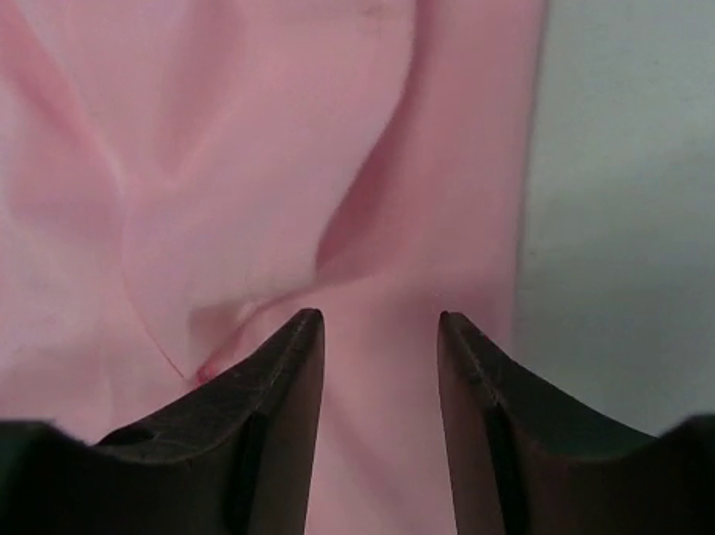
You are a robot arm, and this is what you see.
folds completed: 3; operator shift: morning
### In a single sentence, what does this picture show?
An open dark gripper is poised over folded pink fabric lying on a pale surface.

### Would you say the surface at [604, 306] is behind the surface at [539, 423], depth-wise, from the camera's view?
Yes.

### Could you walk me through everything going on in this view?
Soft pink cloth covers most of the view, with a few folds and a loose layer lying over a flatter part. A plain, pale greyish surface shows along the right side. Two dark gripper fingers reach in from the bottom, spread apart.

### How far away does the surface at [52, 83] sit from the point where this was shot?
About 0.222 meters.

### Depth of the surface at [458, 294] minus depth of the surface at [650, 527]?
About 0.161 meters further away.

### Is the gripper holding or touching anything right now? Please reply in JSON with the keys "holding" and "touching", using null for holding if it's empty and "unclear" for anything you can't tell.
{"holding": null, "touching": "unclear"}

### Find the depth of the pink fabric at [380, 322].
Around 0.200 meters.

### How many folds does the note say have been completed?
The note says 3 folds have been completed.

